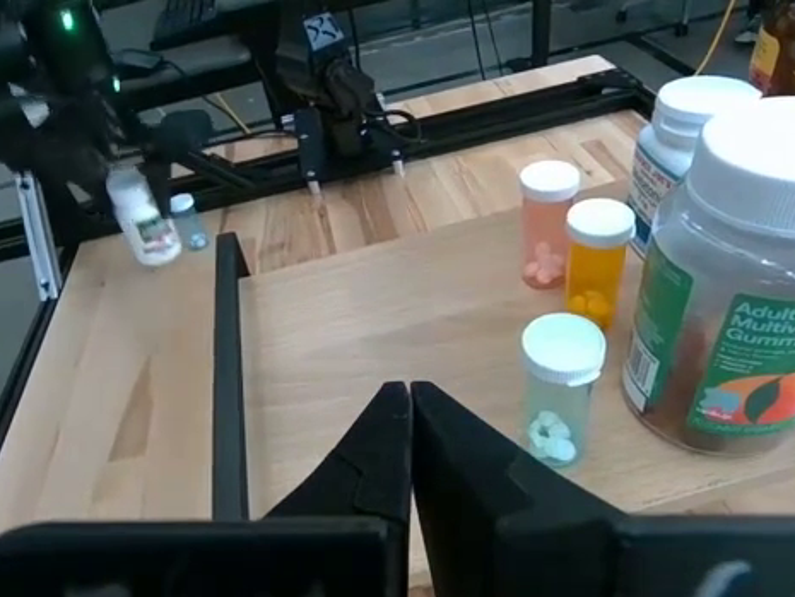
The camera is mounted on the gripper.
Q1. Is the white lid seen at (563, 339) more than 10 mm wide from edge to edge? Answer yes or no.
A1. Yes

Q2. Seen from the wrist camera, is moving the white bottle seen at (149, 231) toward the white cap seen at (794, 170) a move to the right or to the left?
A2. right

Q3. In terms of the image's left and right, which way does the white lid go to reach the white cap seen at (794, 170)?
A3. right

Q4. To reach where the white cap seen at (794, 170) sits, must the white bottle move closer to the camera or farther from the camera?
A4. closer

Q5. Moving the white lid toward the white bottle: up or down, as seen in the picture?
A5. up

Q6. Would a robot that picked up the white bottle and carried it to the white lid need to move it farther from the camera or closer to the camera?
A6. closer

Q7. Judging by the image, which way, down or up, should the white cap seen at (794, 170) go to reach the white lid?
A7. down

